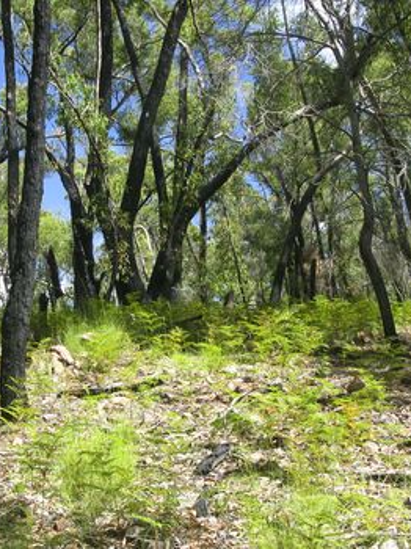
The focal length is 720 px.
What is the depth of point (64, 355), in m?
8.379
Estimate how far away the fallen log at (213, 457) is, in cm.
533.2
